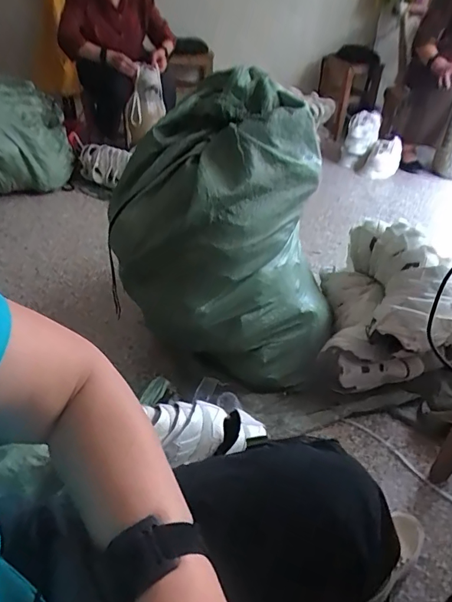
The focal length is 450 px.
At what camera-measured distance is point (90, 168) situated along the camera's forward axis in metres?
2.02

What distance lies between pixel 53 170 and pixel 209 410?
4.726 feet

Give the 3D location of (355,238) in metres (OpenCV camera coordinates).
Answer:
(0.335, -0.163, 1.172)

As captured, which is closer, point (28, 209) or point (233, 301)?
point (233, 301)

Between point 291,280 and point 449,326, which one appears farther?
point 291,280

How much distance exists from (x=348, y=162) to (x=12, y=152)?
171.6 centimetres

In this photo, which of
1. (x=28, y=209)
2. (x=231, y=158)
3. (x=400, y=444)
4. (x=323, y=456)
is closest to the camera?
(x=323, y=456)

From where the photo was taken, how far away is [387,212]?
78.44 inches

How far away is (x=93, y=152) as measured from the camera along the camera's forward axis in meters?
2.01

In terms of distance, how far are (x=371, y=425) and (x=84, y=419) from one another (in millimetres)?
827

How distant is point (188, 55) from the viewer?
242.1 centimetres

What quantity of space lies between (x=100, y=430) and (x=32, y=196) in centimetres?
175.2

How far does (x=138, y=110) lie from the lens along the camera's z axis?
6.669 ft

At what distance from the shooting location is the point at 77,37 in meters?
2.03

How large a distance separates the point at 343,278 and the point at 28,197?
1.36 meters

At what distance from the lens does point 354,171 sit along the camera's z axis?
2.47m

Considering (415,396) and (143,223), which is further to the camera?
(415,396)

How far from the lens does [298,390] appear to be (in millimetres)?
1061

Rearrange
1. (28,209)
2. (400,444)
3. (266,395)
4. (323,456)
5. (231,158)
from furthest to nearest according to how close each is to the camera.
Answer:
1. (28,209)
2. (266,395)
3. (400,444)
4. (231,158)
5. (323,456)

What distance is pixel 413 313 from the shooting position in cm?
92.4

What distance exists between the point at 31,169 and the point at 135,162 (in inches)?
37.68

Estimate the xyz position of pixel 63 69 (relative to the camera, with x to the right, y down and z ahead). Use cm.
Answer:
(-84.7, -120.7, 235.8)

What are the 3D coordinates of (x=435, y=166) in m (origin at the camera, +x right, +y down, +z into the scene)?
(1.154, -0.739, 2.489)
